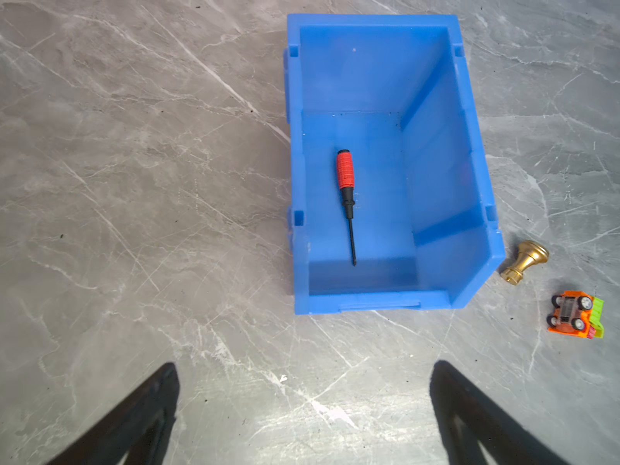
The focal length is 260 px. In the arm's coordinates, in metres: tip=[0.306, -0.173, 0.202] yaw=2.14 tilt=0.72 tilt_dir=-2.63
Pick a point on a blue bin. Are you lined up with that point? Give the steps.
Blue bin: pixel (297, 160)
Where the gripper would land if lowered vertically: (296, 327)
Offset right in the picture ≈ -0.002 m
Offset up in the picture ≈ 0.123 m
Picture right, in the arm's axes = (cos(yaw), sin(yaw)) = (cos(2.14), sin(2.14)) = (-0.539, 0.842)
Picture up, in the arm's axes = (-sin(yaw), cos(yaw)) = (-0.842, -0.539)
Move = offset right × picture right + offset up × picture up = -0.002 × (-0.539, 0.842) + 0.123 × (-0.842, -0.539) = (-0.102, -0.068) m
New position = tip + move = (0.306, -0.173) + (-0.102, -0.068) = (0.204, -0.241) m
Distance to move = √((-0.102)² + (-0.068)²) = 0.123 m
Lined up (within 0.02 m)? 0.123 ≥ 0.02, so no
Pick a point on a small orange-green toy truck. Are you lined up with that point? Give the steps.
Small orange-green toy truck: pixel (575, 316)
Where the gripper would land if lowered vertically: (296, 327)
Offset right in the picture ≈ 0.292 m
Offset up in the picture ≈ 0.008 m
Picture right, in the arm's axes = (cos(yaw), sin(yaw)) = (cos(2.14), sin(2.14)) = (-0.539, 0.842)
Picture up, in the arm's axes = (-sin(yaw), cos(yaw)) = (-0.842, -0.539)
Move = offset right × picture right + offset up × picture up = 0.292 × (-0.539, 0.842) + 0.008 × (-0.842, -0.539) = (-0.164, 0.242) m
New position = tip + move = (0.306, -0.173) + (-0.164, 0.242) = (0.142, 0.069) m
Distance to move = √((-0.164)² + 0.242²) = 0.292 m
Lined up (within 0.02 m)? 0.292 ≥ 0.02, so no
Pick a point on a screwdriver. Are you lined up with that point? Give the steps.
Screwdriver: pixel (345, 192)
Where the gripper would land if lowered vertically: (296, 327)
Offset right in the picture ≈ 0.055 m
Offset up in the picture ≈ 0.137 m
Picture right, in the arm's axes = (cos(yaw), sin(yaw)) = (cos(2.14), sin(2.14)) = (-0.539, 0.842)
Picture up, in the arm's axes = (-sin(yaw), cos(yaw)) = (-0.842, -0.539)
Move = offset right × picture right + offset up × picture up = 0.055 × (-0.539, 0.842) + 0.137 × (-0.842, -0.539) = (-0.145, -0.028) m
New position = tip + move = (0.306, -0.173) + (-0.145, -0.028) = (0.161, -0.201) m
Distance to move = √((-0.145)² + (-0.028)²) = 0.148 m
Lined up (within 0.02 m)? 0.148 ≥ 0.02, so no
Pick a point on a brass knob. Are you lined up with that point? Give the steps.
Brass knob: pixel (523, 261)
Where the gripper would land if lowered vertically: (296, 327)
Offset right in the picture ≈ 0.253 m
Offset up in the picture ≈ 0.063 m
Picture right, in the arm's axes = (cos(yaw), sin(yaw)) = (cos(2.14), sin(2.14)) = (-0.539, 0.842)
Picture up, in the arm's axes = (-sin(yaw), cos(yaw)) = (-0.842, -0.539)
Move = offset right × picture right + offset up × picture up = 0.253 × (-0.539, 0.842) + 0.063 × (-0.842, -0.539) = (-0.189, 0.179) m
New position = tip + move = (0.306, -0.173) + (-0.189, 0.179) = (0.117, 0.006) m
Distance to move = √((-0.189)² + 0.179²) = 0.260 m
Lined up (within 0.02 m)? 0.260 ≥ 0.02, so no
